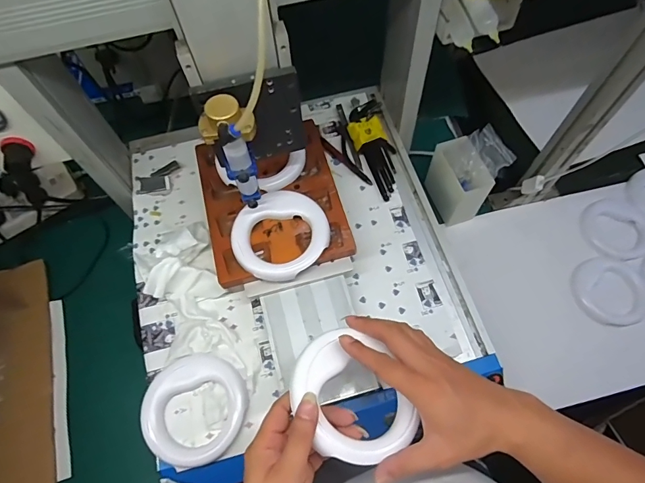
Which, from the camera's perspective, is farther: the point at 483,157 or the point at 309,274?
the point at 483,157

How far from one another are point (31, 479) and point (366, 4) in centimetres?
100.3

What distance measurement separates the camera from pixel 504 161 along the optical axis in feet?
2.193

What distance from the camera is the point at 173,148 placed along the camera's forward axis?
706 millimetres

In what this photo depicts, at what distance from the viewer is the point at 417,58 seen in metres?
0.567

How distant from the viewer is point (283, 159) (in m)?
0.606

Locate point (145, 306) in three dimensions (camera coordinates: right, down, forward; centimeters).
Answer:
(-26.1, 9.7, 58.9)

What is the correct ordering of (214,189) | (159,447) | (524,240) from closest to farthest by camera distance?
1. (159,447)
2. (214,189)
3. (524,240)

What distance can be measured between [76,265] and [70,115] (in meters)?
0.377

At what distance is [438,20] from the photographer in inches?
20.53

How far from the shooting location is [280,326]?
533 millimetres

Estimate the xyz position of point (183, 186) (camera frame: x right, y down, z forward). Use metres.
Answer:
(-0.230, -0.090, 0.673)

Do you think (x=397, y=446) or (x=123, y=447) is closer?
(x=397, y=446)

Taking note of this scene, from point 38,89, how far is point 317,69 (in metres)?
0.525

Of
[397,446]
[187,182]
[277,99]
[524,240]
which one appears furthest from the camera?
[524,240]

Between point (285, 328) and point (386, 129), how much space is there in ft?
1.313

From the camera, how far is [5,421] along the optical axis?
65.4cm

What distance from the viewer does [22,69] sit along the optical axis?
45.2 cm

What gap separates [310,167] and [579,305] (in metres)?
0.559

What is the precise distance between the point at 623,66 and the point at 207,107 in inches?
21.15

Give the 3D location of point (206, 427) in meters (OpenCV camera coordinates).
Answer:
(-0.148, 0.238, 0.499)

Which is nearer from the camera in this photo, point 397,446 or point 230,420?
point 397,446

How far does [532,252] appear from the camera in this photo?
0.778 metres
